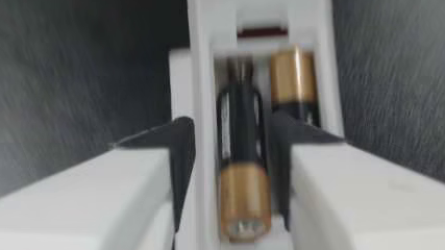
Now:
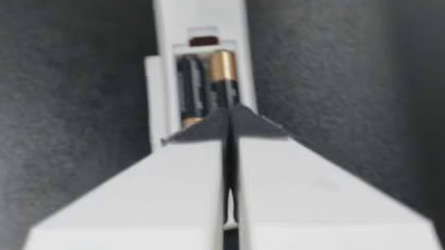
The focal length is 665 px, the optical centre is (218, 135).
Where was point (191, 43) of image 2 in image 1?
[241, 34]
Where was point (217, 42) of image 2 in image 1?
[284, 33]
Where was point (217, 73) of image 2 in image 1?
[284, 85]
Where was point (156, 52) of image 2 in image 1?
[188, 47]
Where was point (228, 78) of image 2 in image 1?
[302, 94]
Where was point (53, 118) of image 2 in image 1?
[19, 146]
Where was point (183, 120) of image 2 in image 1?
[223, 167]
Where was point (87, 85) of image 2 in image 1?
[75, 96]
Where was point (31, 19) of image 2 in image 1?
out of view
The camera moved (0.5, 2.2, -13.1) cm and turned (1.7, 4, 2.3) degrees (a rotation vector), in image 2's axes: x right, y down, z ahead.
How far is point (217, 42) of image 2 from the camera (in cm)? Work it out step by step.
Match in image 1: (284, 33)
Lens distortion: small
Without the rotation = (284, 33) rotated by (-1.7, -4, -2.3) degrees = (233, 52)
Parallax in x = 233 - 217 = 16 px
Pixels from centre = 233 - 218 = 15 px
Depth = (focal length * move right - pixels from centre * move ahead) / parallax = (665 * 0.5 - 15 * (-13.1)) / 16 = (332.5 - (-196.5)) / 16 = 529 / 16 = 33.1 cm
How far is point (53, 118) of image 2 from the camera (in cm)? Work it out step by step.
Match in image 1: (19, 146)
Lens distortion: small
Without the rotation = (19, 146) rotated by (-1.7, -4, -2.3) degrees = (-32, 175)
Parallax in x = -32 - 53 = -85 px
Pixels from centre = -32 - 218 = -250 px
Depth = (focal length * move right - pixels from centre * move ahead) / parallax = (665 * 0.5 - (-250) * (-13.1)) / (-85) = (332.5 - 3275) / (-85) = -2942.5 / (-85) = 34.6 cm
